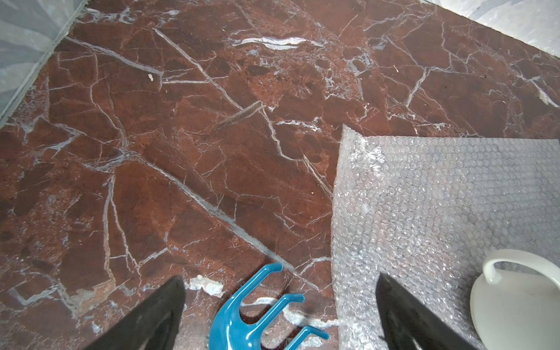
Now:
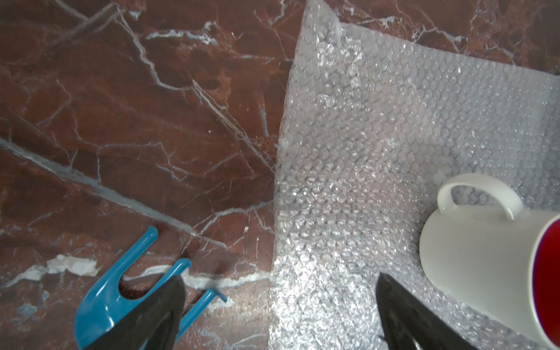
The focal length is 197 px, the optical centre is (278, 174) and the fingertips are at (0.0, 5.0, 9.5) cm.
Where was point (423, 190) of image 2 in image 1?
[453, 257]
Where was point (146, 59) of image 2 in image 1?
[275, 138]
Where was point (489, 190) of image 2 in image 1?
[534, 267]
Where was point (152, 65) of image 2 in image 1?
[278, 142]
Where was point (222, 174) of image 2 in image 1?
[319, 227]
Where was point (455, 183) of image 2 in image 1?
[498, 259]
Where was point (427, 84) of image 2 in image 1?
[434, 165]
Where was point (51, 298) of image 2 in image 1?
[187, 311]
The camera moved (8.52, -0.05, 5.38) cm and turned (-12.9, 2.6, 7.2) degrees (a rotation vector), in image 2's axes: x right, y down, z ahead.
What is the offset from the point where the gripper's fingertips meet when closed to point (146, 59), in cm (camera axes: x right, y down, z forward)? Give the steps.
In image 1: (275, 138)
Lens distortion: small
With the camera's turn undone = (275, 138) rotated by (12.9, -2.6, -7.2) degrees = (258, 91)
Disparity in x = 258 − 146 = 112 px
Pixels from centre = 258 − 278 = -20 px
Depth = (focal length × move right − pixels from centre × move ahead) / disparity = (197 × 8.52 − (-20) × 5.38) / 112 = (1678.44 − (-107.6)) / 112 = 1786.04 / 112 = 15.9 cm
Right of the camera ≈ -10.7 cm
Down from the camera ≈ -8.6 cm
From the fingertips = (right, down, depth) − fingertips = (-10.7, -8.6, 15.9) − (0.0, 5.0, 9.5) = (-10.7, -13.6, 6.4) cm
Would the fingertips close on that exact spot? no
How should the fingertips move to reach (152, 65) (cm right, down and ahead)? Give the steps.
In image 1: (278, 142)
Lens distortion: small
With the camera's turn undone = (278, 142) rotated by (12.9, -2.6, -7.2) degrees = (262, 95)
Disparity in x = 262 − 152 = 110 px
Pixels from centre = 262 − 278 = -16 px
Depth = (focal length × move right − pixels from centre × move ahead) / disparity = (197 × 8.52 − (-16) × 5.38) / 110 = (1678.44 − (-86.08)) / 110 = 1764.52 / 110 = 16.0 cm
Right of the camera ≈ -10.2 cm
Down from the camera ≈ -8.2 cm
From the fingertips = (right, down, depth) − fingertips = (-10.2, -8.2, 16.0) − (0.0, 5.0, 9.5) = (-10.2, -13.2, 6.5) cm
Would the fingertips close on that exact spot? no
